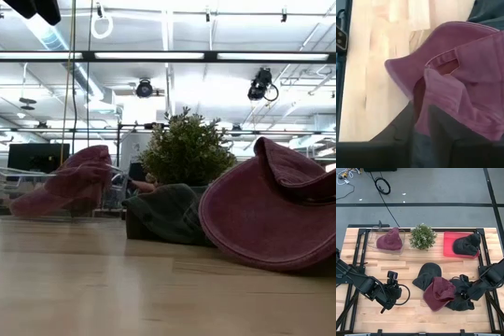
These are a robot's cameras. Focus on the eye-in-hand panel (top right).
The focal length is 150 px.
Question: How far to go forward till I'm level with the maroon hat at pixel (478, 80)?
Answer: 111 mm

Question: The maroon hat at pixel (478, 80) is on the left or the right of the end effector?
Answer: right

